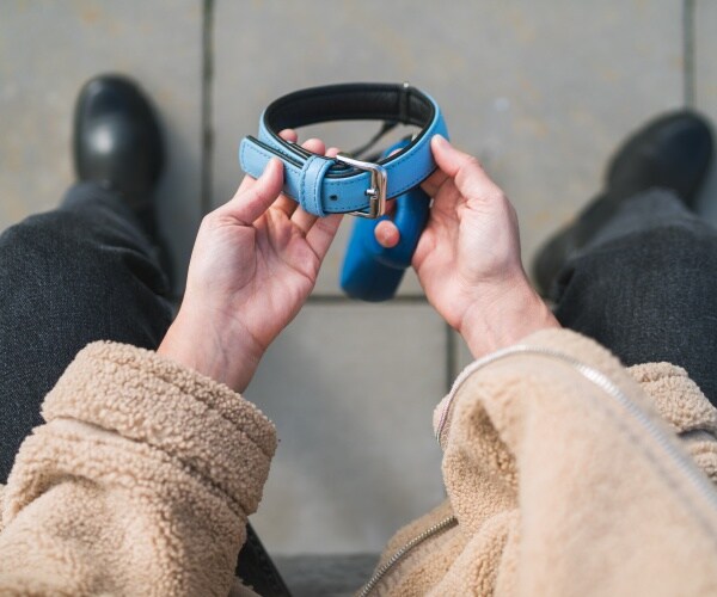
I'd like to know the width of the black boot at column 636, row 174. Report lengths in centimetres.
Looks like 8.8cm.
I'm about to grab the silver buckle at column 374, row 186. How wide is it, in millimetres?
Something like 33mm.
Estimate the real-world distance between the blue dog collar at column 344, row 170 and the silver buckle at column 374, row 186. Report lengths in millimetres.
I get 22mm.
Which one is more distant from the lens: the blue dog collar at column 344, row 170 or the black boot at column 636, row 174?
The black boot is deeper.
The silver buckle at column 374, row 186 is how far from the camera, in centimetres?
I'd estimate 73.0cm.
